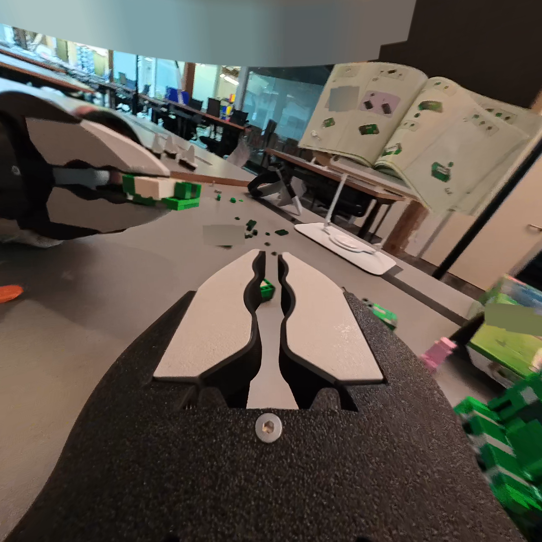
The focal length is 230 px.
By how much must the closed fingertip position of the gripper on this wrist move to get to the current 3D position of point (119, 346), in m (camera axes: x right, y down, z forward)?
(-0.114, 0.067, 0.028)

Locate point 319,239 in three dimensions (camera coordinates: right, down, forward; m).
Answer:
(0.109, -0.071, 0.517)

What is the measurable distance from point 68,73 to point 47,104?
6.259m

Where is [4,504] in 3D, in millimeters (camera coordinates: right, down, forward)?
(-115, 100, 98)

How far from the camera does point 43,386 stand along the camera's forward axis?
0.137 meters

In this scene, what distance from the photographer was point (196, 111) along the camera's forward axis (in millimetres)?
2875

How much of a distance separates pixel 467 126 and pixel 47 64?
392.8cm

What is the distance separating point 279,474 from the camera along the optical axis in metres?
0.043

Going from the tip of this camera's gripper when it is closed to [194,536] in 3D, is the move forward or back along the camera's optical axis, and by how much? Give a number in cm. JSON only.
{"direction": "back", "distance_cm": 10.7}

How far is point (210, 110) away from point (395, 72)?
460.9 cm

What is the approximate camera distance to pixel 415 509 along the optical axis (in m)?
0.039

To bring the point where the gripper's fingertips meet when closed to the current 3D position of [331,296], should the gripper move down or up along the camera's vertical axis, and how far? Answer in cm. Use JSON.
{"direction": "down", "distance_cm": 2.0}

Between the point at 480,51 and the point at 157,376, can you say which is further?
the point at 480,51

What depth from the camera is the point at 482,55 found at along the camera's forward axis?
0.382 meters

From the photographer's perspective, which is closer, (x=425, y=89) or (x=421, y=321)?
(x=421, y=321)

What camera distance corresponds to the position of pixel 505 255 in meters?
2.808

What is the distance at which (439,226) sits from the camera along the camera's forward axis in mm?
3184

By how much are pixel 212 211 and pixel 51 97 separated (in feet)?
3.856

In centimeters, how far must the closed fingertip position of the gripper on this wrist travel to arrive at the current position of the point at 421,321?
32.0

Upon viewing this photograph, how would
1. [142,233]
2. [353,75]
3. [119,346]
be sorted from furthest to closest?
[353,75]
[142,233]
[119,346]

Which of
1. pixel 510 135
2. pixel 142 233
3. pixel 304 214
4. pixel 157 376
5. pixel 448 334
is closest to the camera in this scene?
pixel 157 376

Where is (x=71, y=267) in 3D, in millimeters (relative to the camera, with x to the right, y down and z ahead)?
(-196, -3, 224)

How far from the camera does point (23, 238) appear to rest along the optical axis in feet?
0.716

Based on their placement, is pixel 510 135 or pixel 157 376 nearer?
pixel 157 376

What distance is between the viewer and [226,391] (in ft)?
0.231

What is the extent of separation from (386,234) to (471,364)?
3.756 metres

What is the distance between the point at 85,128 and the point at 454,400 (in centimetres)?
38.2
